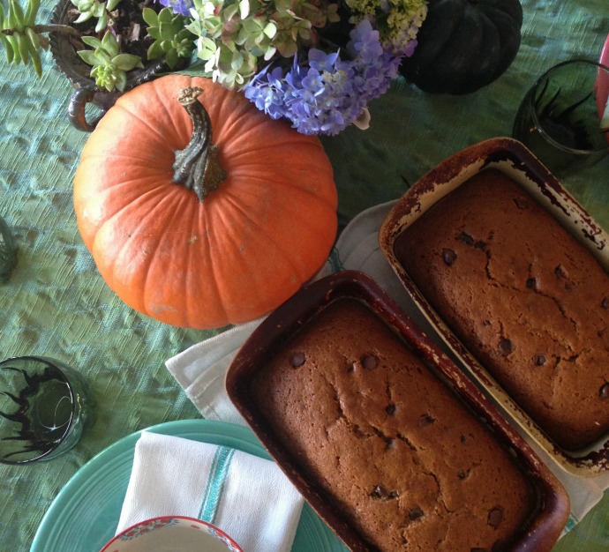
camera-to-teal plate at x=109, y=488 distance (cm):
80
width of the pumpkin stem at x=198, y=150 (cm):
3
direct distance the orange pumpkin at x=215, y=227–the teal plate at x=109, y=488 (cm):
25
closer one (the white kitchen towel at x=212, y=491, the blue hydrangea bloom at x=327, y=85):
blue hydrangea bloom
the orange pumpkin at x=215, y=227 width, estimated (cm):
21
